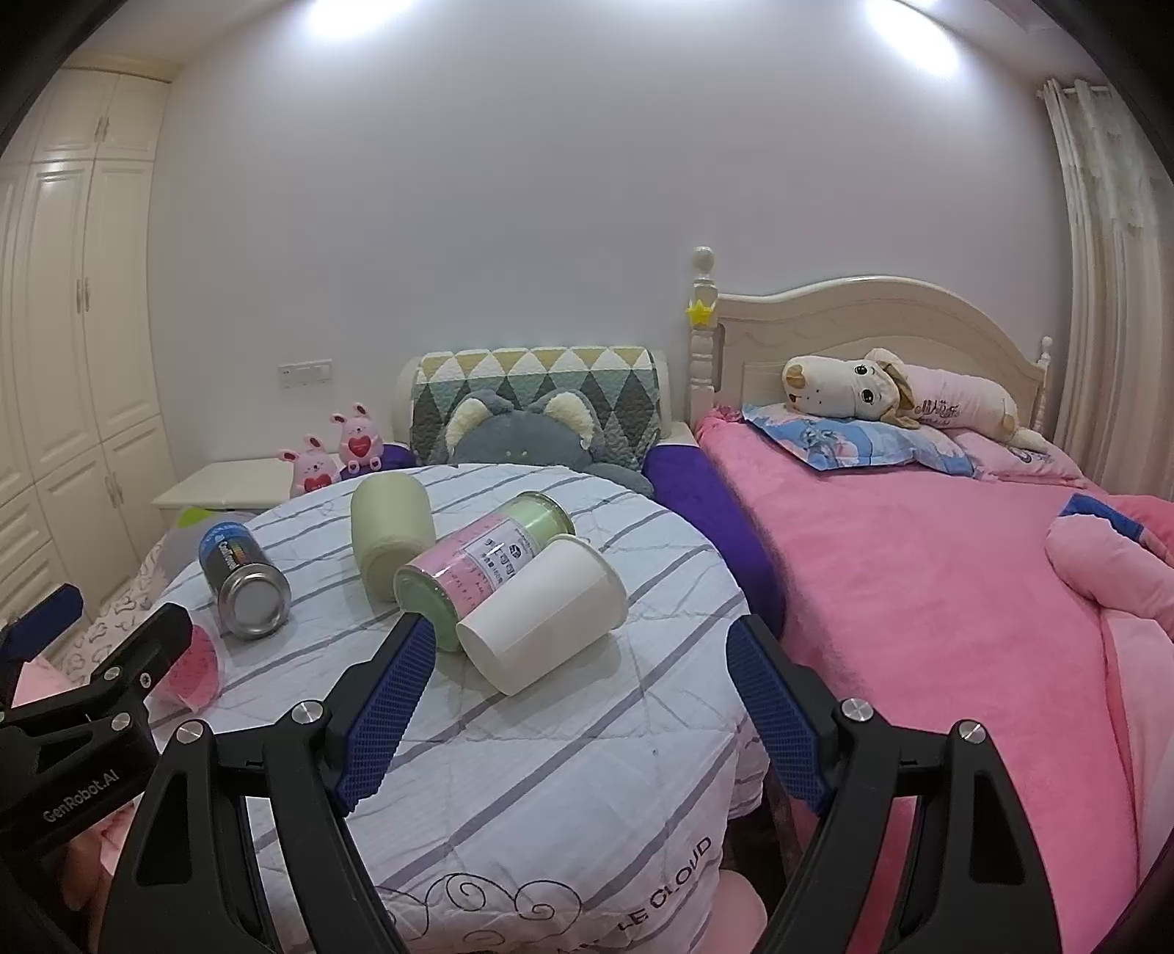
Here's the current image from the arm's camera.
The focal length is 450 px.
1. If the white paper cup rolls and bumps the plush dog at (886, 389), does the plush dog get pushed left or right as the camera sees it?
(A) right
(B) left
A
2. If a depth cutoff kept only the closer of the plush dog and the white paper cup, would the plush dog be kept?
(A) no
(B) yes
A
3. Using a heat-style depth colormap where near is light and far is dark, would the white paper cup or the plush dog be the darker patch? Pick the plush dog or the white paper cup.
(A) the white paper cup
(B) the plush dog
B
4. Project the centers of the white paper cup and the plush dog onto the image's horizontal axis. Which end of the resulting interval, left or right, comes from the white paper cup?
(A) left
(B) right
A
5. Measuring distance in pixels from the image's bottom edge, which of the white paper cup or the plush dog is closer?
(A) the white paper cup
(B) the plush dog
A
